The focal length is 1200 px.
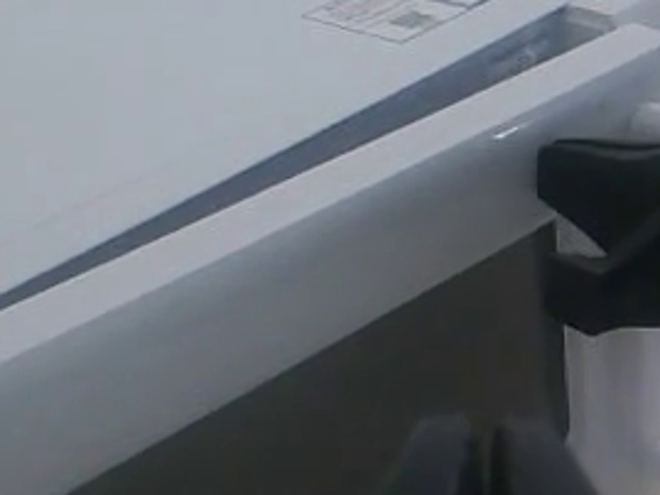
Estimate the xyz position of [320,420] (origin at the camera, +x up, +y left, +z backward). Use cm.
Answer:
(-6.3, 0.3, -44.6)

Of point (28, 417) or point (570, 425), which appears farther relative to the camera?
point (570, 425)

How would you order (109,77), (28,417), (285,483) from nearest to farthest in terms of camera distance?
(28,417), (285,483), (109,77)

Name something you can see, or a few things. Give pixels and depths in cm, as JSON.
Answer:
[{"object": "handle", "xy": [646, 417], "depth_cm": 56.5}]

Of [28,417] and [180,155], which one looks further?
[180,155]

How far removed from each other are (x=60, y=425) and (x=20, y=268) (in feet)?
0.196

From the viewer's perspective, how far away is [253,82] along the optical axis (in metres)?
0.501

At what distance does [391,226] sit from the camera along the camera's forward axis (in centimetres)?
43.3

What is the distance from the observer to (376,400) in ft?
1.522

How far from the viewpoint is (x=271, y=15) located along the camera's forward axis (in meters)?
0.566

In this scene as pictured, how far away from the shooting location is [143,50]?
0.550m

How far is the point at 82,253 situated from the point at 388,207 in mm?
104

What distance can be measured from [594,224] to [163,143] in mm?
163

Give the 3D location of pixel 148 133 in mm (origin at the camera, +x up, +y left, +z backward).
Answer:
(44, 68, -474)

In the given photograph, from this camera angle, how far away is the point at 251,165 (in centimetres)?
43.6

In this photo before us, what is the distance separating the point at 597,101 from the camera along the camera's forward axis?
47.0 centimetres

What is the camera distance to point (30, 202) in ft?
1.437

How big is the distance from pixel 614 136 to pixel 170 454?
21.5 centimetres
